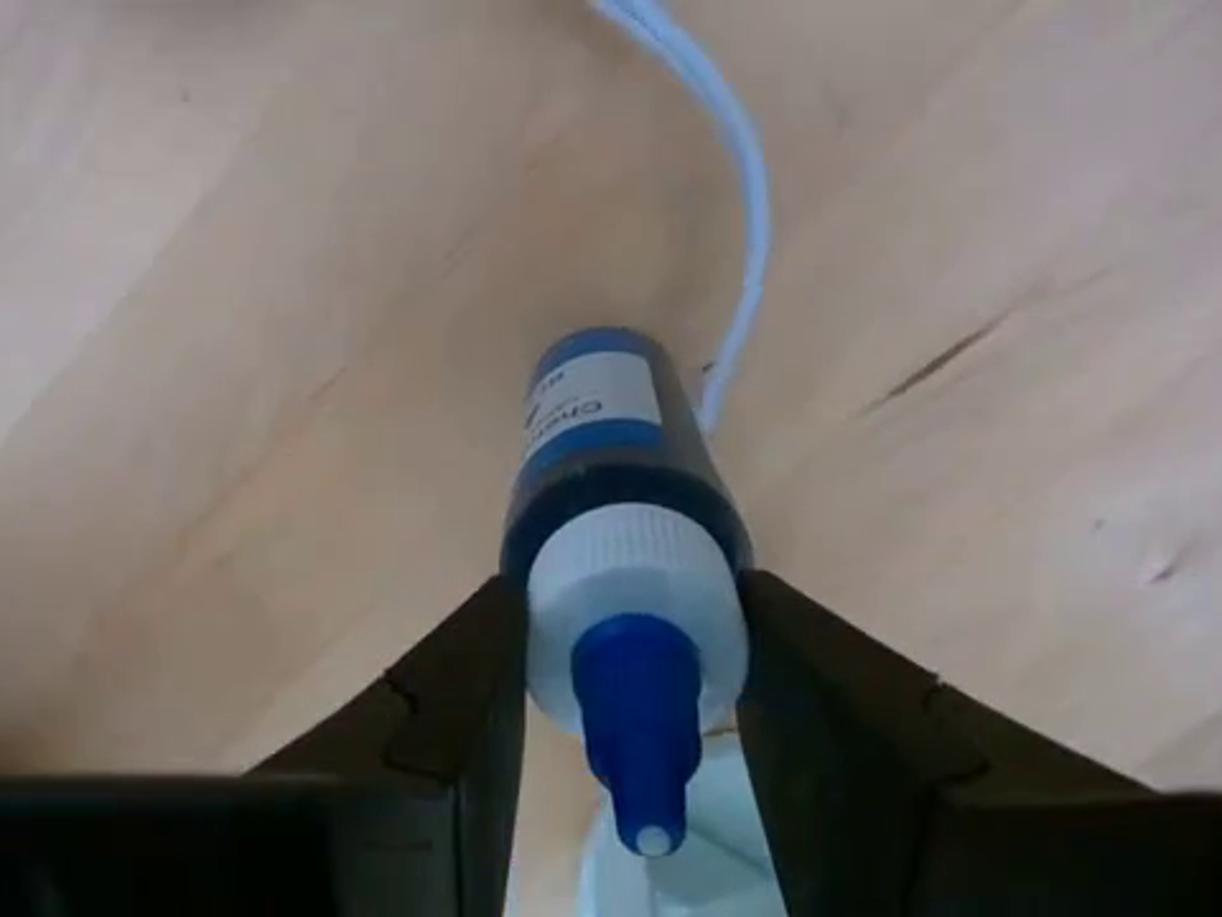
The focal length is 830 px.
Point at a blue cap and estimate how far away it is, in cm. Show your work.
Location: (635, 727)
Opposite edges: (635, 615), (635, 852)
Span in pixels = 852 − 615 = 237 px
Actual span ≈ 2.4 cm
Distance = focal length × actual span / span in pixels = 830 × 2.4 / 237 = 8.4 cm
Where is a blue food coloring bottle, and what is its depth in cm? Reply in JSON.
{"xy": [614, 459], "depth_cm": 10.8}
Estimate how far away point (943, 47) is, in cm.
17.3
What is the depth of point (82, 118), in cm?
17.4
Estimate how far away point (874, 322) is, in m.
0.195
